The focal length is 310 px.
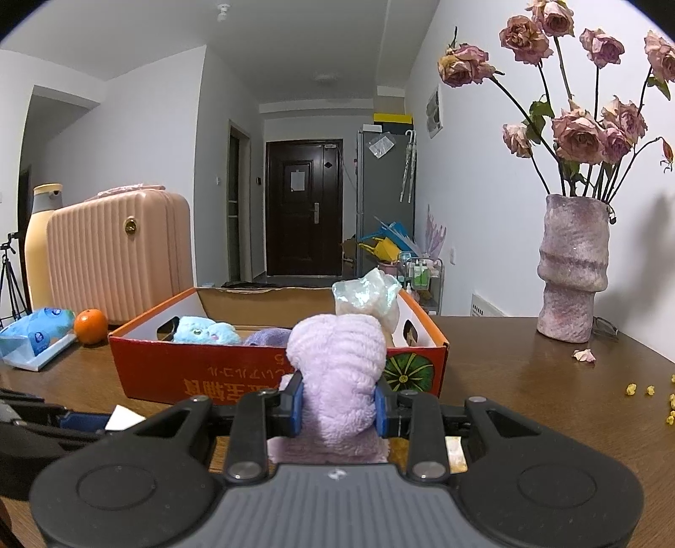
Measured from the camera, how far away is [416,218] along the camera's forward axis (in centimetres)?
283.3

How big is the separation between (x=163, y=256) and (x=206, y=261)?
2665mm

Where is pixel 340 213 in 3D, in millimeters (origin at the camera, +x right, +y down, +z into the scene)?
(29, -1372, 4647)

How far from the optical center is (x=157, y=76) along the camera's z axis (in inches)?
82.42

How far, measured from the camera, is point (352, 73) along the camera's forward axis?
2998 mm

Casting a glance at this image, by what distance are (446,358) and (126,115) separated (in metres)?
3.544

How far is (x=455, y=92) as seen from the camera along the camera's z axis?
1.454 meters

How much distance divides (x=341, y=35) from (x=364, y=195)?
65.07 inches

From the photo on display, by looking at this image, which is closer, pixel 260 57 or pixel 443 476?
pixel 443 476

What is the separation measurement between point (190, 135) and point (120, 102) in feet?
3.662

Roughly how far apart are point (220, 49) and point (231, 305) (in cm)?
321.2

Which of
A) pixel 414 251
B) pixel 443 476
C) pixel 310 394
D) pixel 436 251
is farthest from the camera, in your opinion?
pixel 414 251

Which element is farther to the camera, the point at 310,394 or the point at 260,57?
the point at 260,57

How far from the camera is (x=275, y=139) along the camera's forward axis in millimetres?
4304

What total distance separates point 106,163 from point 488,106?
3.338 meters

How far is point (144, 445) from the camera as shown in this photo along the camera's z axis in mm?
56

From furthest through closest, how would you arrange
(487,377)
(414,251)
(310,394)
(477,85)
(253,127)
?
(253,127) → (414,251) → (477,85) → (487,377) → (310,394)

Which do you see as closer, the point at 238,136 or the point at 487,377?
the point at 487,377

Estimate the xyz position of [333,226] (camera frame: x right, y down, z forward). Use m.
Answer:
(-0.067, -1.184, 4.701)

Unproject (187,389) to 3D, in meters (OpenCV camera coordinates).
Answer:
(-0.143, 0.081, 0.266)

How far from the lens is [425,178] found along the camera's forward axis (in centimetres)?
237.6

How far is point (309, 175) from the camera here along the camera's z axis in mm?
4496

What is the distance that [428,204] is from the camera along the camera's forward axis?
92.58 inches
